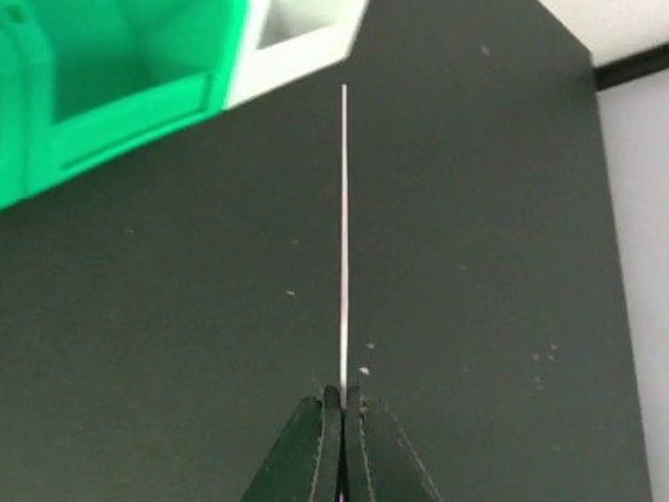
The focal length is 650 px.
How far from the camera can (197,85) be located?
0.32 meters

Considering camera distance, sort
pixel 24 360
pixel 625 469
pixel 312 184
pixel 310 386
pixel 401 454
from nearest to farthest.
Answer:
pixel 401 454 < pixel 24 360 < pixel 310 386 < pixel 312 184 < pixel 625 469

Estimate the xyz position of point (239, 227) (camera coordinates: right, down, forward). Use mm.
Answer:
(-55, -14, 379)

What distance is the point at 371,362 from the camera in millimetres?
444

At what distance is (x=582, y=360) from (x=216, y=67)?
1.725 ft

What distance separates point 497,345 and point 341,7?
31.7 cm

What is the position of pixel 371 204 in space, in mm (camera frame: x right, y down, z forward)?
(27, -34, 473)

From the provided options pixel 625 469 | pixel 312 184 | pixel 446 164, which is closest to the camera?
pixel 312 184

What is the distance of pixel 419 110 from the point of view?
54.5cm

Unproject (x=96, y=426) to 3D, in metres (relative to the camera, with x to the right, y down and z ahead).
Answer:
(-0.107, 0.079, 0.299)

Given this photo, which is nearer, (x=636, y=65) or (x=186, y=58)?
(x=186, y=58)

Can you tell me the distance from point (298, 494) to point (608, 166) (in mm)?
968

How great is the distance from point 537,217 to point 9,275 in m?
0.53

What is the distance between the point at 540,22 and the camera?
0.79 meters

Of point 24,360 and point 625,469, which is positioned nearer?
point 24,360

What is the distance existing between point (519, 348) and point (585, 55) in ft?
1.66

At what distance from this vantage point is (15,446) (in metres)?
0.27

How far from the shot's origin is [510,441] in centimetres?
55.5

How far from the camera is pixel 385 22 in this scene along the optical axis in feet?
1.74

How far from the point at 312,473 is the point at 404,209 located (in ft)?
1.44

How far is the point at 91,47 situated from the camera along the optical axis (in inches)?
12.76

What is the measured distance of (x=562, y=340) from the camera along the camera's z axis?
2.171ft

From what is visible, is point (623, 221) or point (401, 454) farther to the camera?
point (623, 221)
